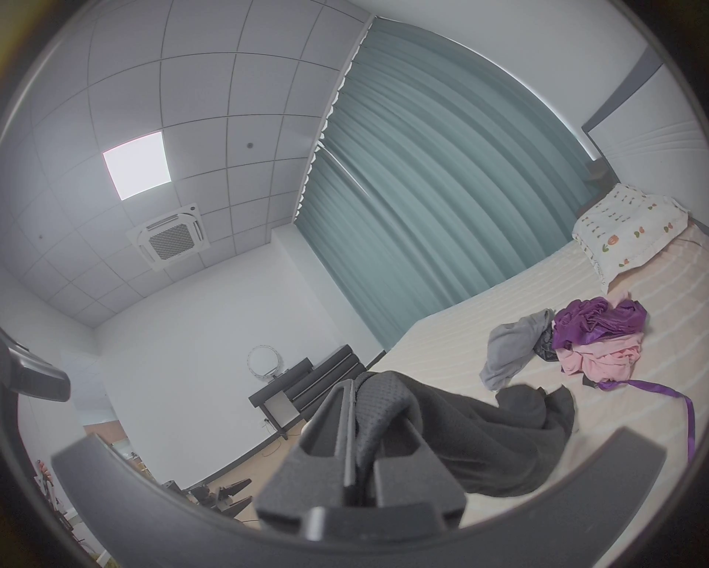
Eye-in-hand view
When the spot at (441, 315) and the spot at (238, 312) are compared by distance to the camera, the closer is the spot at (441, 315).
A string stretched from the spot at (189, 281) to the spot at (428, 273) would measure 11.9 ft.
Of the spot at (428, 273) and the spot at (263, 271), the one sitting further away is the spot at (263, 271).
The estimated depth of the spot at (322, 336) from the camera is 10.3 ft.
From the lens, the spot at (332, 264) is about 10.2 ft away.
